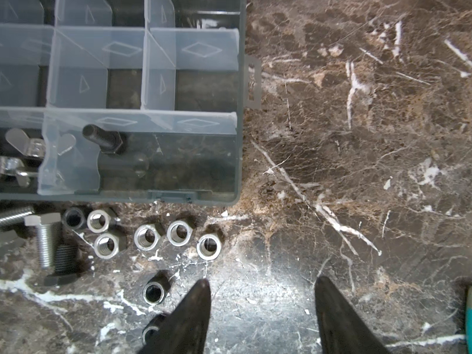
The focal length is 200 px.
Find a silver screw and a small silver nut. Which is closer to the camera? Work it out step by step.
Silver screw: pixel (46, 223), depth ≈ 18.4 cm
Small silver nut: pixel (101, 219), depth ≈ 20.4 cm
Compare the depths: 18.4 < 20.4
Closer: silver screw
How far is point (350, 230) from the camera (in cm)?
20.7
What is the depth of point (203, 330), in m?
0.08
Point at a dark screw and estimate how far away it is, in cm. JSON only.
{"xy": [107, 139], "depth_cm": 18.6}
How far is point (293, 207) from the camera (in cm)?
20.8
